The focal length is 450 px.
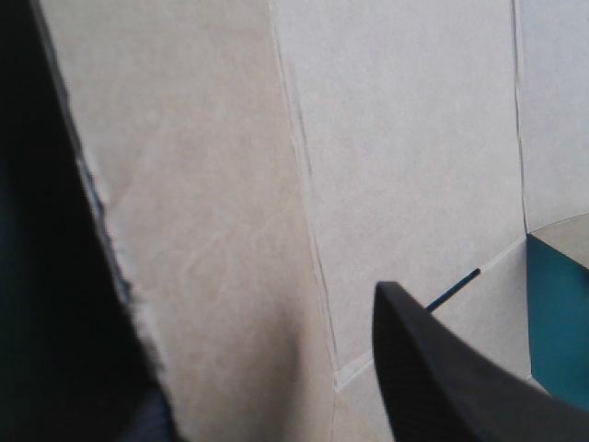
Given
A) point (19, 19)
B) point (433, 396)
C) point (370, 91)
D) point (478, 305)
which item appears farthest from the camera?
point (478, 305)

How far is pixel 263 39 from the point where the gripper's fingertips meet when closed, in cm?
8.9

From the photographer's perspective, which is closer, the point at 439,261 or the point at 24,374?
the point at 24,374

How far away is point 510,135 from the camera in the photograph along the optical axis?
27.2 centimetres

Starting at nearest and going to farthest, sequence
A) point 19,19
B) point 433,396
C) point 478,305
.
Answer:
point 433,396
point 19,19
point 478,305

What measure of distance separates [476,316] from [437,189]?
8.7 centimetres

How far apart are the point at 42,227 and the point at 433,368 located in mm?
88

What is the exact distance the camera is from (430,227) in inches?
8.91

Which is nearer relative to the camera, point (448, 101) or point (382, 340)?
point (382, 340)

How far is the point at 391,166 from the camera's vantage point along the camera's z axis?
20.3 cm

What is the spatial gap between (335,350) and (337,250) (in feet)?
0.14

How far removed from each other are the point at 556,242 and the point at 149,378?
29.4 cm

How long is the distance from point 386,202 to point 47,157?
138mm

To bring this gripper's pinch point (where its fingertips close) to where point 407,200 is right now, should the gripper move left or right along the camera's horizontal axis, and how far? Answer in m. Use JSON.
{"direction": "right", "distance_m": 0.053}

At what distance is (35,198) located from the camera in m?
0.10

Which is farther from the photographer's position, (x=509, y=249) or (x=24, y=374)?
(x=509, y=249)

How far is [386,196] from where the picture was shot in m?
0.20

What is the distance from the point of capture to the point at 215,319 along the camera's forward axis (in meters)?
0.09

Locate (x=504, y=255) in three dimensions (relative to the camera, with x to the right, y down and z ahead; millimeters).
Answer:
(130, 35, 279)

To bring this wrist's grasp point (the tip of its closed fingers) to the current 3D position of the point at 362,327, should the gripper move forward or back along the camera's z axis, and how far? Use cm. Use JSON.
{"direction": "forward", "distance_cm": 8.0}

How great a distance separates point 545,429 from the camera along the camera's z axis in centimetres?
5.8

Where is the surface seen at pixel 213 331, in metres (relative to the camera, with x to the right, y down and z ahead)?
(-0.015, 0.025, 0.086)

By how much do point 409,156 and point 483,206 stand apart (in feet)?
0.25

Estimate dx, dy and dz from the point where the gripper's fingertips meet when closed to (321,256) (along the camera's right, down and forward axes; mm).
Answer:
(11, -8, 61)

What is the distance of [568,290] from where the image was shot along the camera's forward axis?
28.6 cm

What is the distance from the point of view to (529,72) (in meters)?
0.28

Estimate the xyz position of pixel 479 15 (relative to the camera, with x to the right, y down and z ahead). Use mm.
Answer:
(99, -97, 242)
